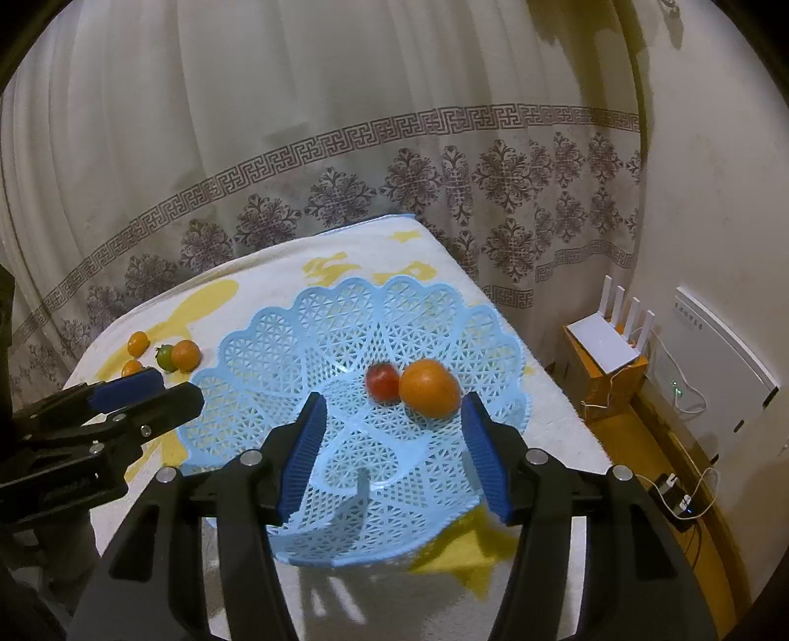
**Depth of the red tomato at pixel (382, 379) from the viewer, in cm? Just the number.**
20.0

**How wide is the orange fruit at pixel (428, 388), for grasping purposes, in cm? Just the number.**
4.0

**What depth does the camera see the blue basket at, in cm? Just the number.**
16.2

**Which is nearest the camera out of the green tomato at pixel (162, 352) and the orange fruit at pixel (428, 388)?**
orange fruit

